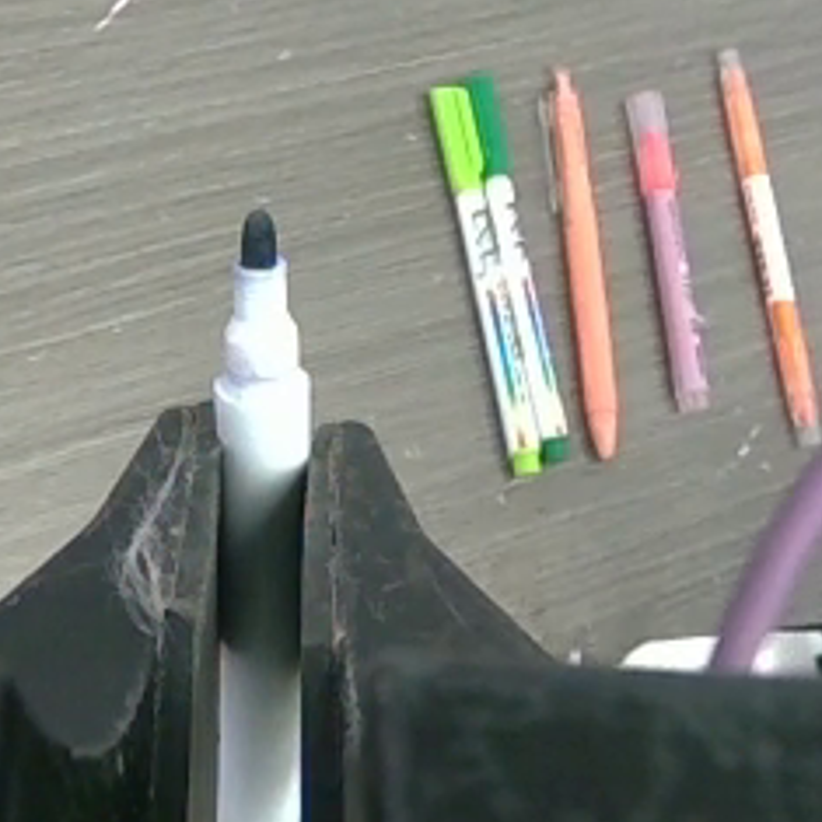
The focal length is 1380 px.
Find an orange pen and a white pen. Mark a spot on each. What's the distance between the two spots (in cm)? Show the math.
Orange pen: pixel (561, 106), depth ≈ 49.8 cm
White pen: pixel (267, 431), depth ≈ 12.4 cm
Difference in the image plane ≈ 13.2 cm
Depth difference = 49.8 - 12.4 = 37.4 cm
Distance = √(difference in the image plane² + depth difference²) = √(13.2² + 37.4²) = 39.7 cm
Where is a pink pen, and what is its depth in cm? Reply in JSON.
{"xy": [648, 113], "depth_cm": 50.4}
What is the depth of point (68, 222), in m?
0.452
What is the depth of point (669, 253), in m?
0.486
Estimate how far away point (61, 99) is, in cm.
46.5
